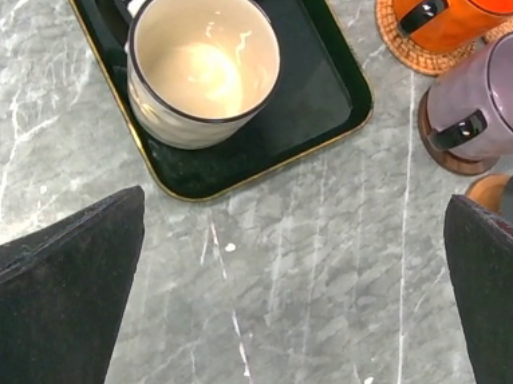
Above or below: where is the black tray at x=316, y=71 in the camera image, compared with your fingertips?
above
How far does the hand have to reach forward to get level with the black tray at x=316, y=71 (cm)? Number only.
23
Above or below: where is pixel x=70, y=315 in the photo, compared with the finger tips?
below
